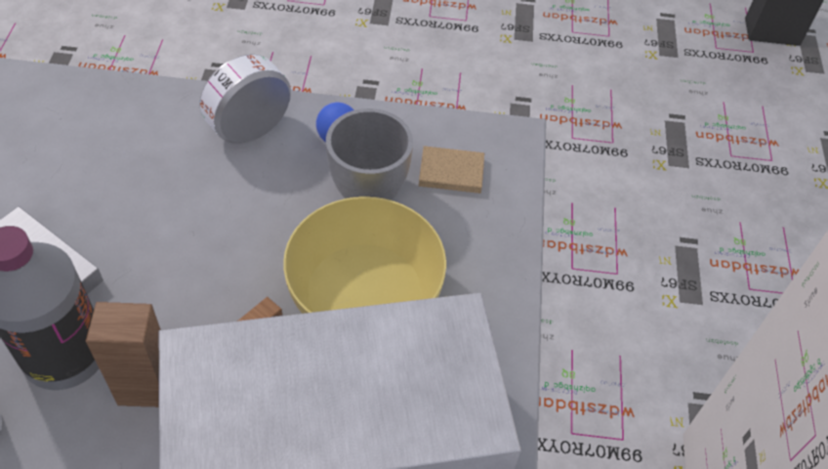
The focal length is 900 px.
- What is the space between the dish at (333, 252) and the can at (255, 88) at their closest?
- 138 millimetres
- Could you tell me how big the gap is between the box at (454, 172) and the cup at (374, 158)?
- 17 millimetres
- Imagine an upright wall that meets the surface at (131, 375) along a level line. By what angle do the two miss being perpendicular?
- 90°
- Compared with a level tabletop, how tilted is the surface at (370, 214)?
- 75°
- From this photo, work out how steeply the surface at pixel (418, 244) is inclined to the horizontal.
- 66°
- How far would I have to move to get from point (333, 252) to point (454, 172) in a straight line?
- 146 millimetres
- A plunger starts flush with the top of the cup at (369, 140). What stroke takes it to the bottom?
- 65 millimetres
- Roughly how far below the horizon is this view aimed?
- 54°
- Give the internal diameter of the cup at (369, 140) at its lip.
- 70 millimetres
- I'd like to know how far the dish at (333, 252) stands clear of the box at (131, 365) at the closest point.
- 105 millimetres
